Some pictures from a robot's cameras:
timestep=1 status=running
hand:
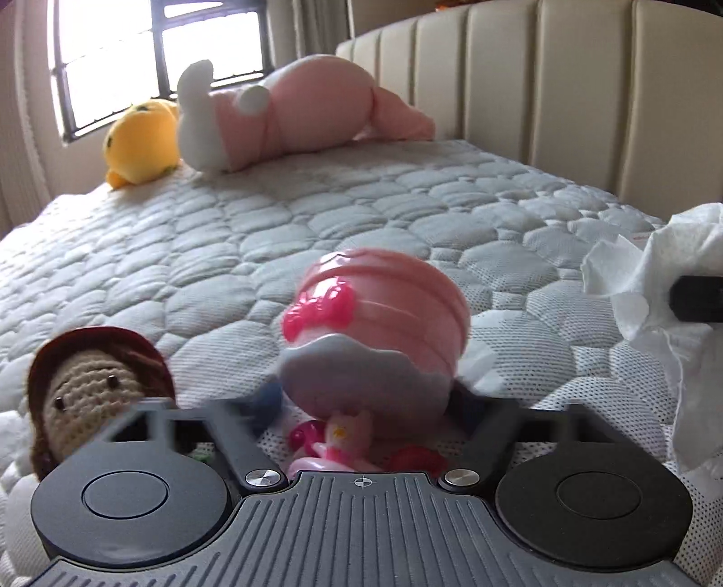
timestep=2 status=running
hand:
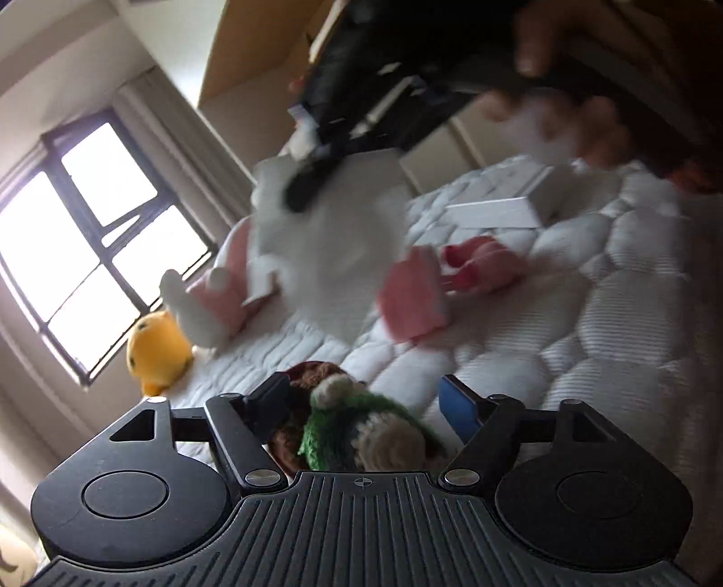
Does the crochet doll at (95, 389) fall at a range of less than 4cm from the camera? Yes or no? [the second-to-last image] No.
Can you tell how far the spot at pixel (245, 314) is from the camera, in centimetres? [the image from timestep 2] About 78cm.
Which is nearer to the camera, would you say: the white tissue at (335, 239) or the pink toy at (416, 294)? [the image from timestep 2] The white tissue is nearer the lens.
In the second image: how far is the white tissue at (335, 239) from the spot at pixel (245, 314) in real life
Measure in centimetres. 65cm or so.
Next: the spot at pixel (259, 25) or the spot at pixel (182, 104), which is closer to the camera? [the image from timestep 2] Should be the spot at pixel (259, 25).
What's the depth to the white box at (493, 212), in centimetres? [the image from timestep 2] Around 30cm.
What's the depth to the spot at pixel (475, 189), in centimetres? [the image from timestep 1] 38cm from the camera.
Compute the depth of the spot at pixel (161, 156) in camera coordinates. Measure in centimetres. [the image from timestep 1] Close to 66cm.
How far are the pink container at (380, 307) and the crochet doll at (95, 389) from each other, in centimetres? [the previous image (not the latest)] Just about 11cm.
